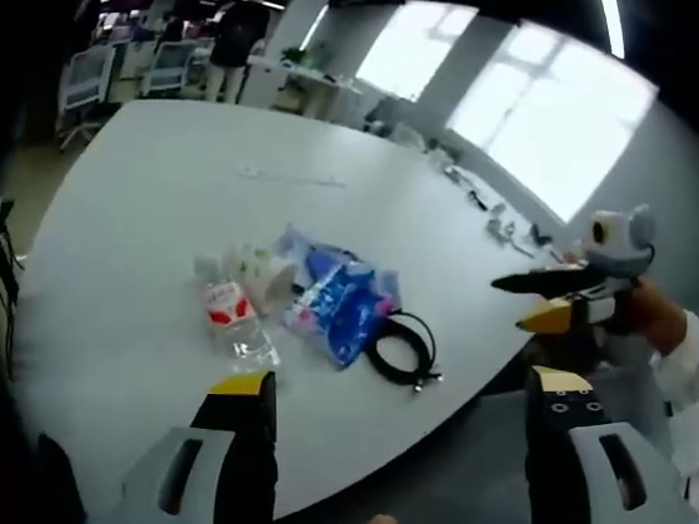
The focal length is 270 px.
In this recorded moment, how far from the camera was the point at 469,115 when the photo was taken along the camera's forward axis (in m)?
2.359

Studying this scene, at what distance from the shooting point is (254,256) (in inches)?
12.39

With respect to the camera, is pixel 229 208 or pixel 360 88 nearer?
pixel 229 208

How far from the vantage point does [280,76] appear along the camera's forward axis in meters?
2.489

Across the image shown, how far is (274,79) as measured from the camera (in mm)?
2466

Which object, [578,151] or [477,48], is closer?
[578,151]

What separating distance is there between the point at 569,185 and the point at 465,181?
1.317 meters

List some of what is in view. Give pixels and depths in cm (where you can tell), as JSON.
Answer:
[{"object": "clear plastic bottle", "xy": [229, 317]}, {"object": "coiled black cable", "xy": [402, 352]}, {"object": "large white table", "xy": [155, 191]}, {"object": "blue packet", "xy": [338, 310], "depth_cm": 34.3}, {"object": "thin pale strip", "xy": [294, 179], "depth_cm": 61.4}, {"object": "paper cup", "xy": [266, 282], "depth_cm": 29.7}]

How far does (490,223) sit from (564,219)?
62.67 inches

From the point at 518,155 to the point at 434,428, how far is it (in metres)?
2.638

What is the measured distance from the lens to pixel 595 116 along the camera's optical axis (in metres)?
1.335

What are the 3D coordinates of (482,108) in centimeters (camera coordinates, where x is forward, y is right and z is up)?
(223.3, 134.5, 166.7)

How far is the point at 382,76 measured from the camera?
328.0cm

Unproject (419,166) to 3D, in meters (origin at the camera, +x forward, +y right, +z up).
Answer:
(1.208, 0.331, 0.467)

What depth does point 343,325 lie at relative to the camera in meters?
0.348

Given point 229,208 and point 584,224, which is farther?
point 584,224

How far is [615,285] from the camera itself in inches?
6.14

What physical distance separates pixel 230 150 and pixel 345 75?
175.25 inches
